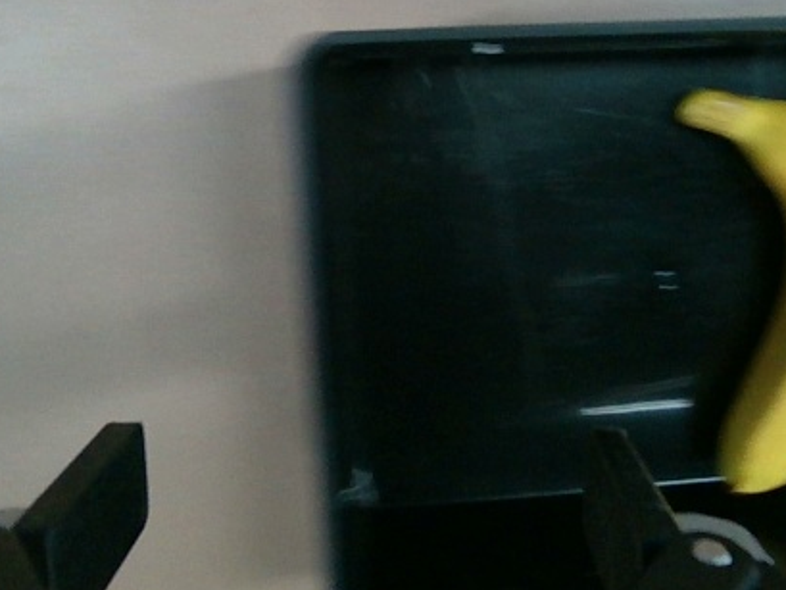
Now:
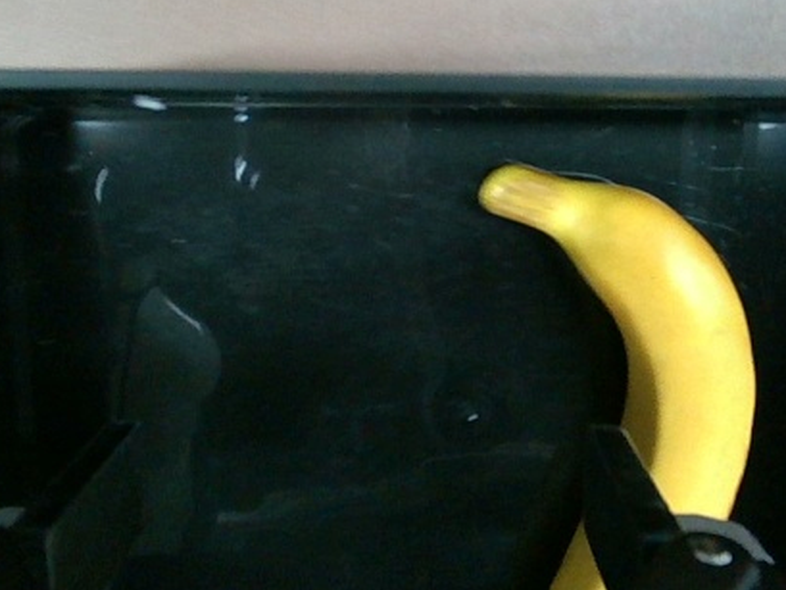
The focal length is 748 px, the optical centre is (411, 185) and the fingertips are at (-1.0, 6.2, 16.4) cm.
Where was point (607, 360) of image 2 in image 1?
[771, 236]
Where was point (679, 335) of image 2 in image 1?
out of view
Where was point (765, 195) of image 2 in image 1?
out of view
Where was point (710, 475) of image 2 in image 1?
out of view
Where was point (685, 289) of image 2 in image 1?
out of view
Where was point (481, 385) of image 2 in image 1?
[676, 259]
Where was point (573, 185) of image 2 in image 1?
[753, 102]
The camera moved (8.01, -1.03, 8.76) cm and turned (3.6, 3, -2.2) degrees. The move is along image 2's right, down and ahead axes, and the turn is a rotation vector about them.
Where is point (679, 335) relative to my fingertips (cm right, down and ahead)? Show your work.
Same point in image 1: out of view, so can't triangulate
Depth by eye: about 23.0 cm
Right of the camera = (x - centre x) * depth / focal length = (679 - 411) * 23.0 / 748 = 8.2 cm
Down from the camera = (y - centre y) * depth / focal length = (335 - 185) * 23.0 / 748 = 4.6 cm
From the fingertips = (right, down, depth) - fingertips = (8.2, 4.6, 23.0) - (-1.0, 6.2, 16.4) = (9.2, -1.6, 6.6) cm
Would the fingertips close on that exact spot? no
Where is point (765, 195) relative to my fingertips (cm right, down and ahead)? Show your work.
Same point in image 1: out of view, so can't triangulate
Depth by eye: about 26.8 cm
Right of the camera = (x - centre x) * depth / focal length = (765 - 411) * 26.8 / 748 = 12.7 cm
Down from the camera = (y - centre y) * depth / focal length = (195 - 185) * 26.8 / 748 = 0.4 cm
From the fingertips = (right, down, depth) - fingertips = (12.7, 0.4, 26.8) - (-1.0, 6.2, 16.4) = (13.7, -5.8, 10.4) cm
Would the fingertips close on that exact spot? no
